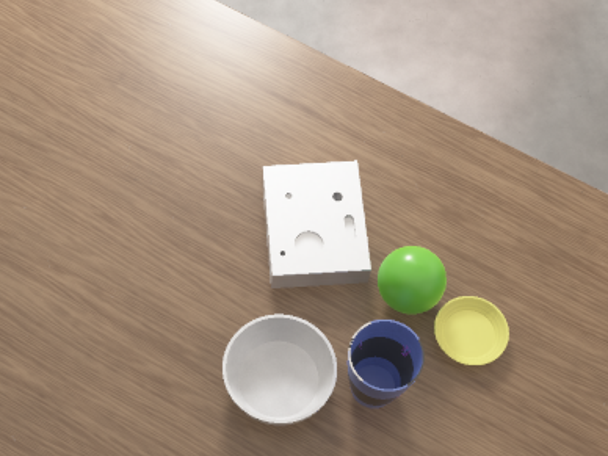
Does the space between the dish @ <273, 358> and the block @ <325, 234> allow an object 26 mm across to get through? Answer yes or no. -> yes
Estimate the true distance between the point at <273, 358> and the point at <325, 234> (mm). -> 116 mm
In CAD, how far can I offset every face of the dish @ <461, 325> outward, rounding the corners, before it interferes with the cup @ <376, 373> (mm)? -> 44 mm
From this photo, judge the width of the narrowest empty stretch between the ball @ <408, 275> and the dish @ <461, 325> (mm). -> 8 mm
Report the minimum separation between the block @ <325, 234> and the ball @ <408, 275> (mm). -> 6 mm
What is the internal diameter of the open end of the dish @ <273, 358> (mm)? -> 87 mm
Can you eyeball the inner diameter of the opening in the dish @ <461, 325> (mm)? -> 60 mm
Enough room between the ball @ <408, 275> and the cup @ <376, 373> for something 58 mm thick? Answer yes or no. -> no
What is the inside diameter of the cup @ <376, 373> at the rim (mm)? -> 55 mm
